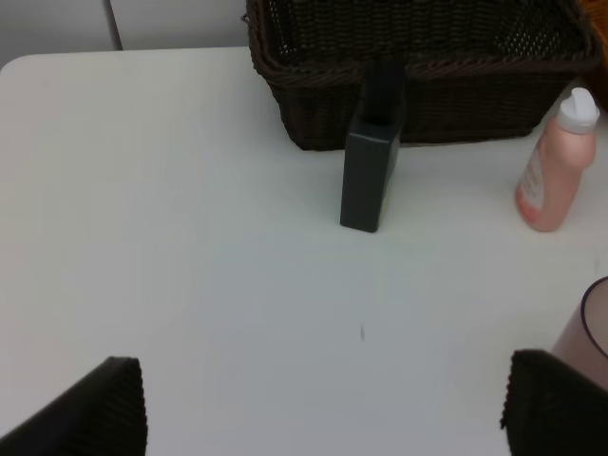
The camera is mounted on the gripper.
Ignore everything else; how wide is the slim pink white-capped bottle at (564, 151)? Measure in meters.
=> 0.041 meters.
